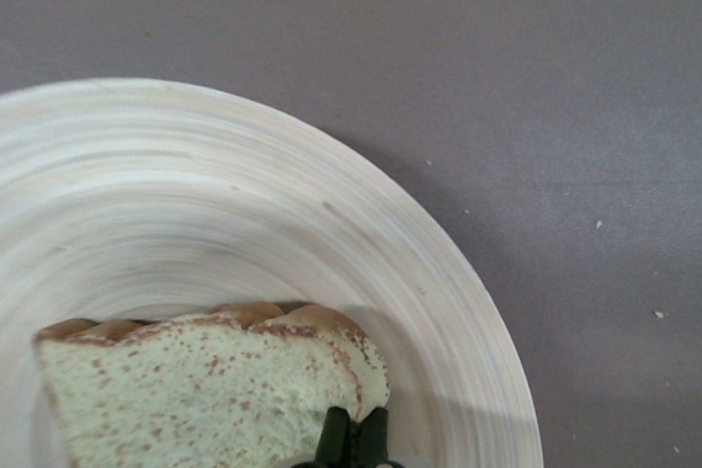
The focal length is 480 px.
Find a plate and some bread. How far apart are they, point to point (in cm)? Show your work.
Plate: pixel (237, 197), depth ≈ 16.7 cm
Bread: pixel (190, 405), depth ≈ 16.5 cm
Offset across the image ≈ 7.4 cm
Depth offset = 16.7 - 16.5 = 0.2 cm
Straight-line distance = √(offset across the image² + depth offset²) = √(7.4² + 0.2²) = 7.4 cm
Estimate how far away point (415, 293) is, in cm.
16.1
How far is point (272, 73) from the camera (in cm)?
19.0
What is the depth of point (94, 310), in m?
0.188
